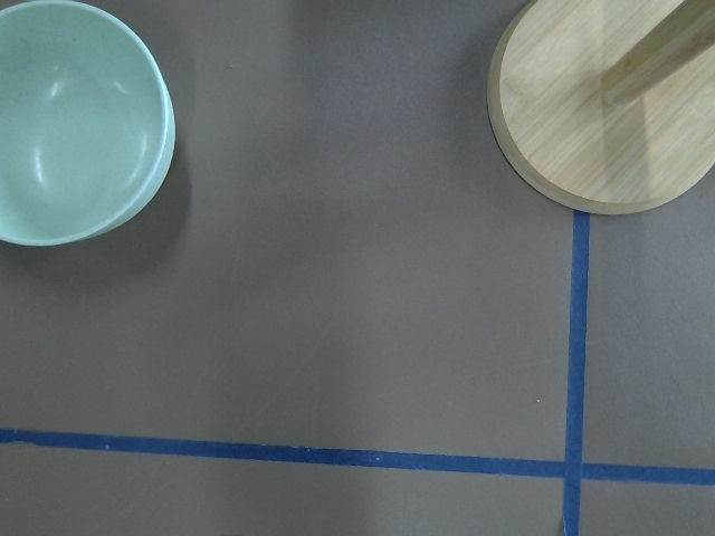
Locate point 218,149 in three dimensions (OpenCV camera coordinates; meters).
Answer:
(-0.090, -0.075, 0.330)

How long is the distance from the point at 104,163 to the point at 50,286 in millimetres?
86

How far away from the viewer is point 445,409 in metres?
0.319

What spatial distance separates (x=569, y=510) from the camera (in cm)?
31.3

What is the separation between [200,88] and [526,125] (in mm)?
206

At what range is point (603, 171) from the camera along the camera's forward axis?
1.011 feet

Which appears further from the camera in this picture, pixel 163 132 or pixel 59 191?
pixel 59 191

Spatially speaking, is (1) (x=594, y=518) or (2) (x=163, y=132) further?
(1) (x=594, y=518)

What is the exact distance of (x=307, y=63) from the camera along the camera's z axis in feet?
1.087

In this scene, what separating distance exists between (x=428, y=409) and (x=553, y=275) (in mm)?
114

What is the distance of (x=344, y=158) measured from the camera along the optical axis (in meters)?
0.328

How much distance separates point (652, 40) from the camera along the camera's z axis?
26.0 centimetres

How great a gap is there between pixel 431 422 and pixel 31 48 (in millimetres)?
329

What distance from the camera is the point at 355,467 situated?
318mm

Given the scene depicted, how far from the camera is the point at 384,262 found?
1.063 feet

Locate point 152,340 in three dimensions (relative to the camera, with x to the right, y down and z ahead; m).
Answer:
(-0.130, 0.047, 0.326)

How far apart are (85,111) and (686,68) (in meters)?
0.369

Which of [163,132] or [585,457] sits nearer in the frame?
[163,132]

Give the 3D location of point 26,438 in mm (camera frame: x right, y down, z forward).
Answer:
(-210, 109, 325)

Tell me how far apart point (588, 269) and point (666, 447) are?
0.385ft

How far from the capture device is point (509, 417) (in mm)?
317
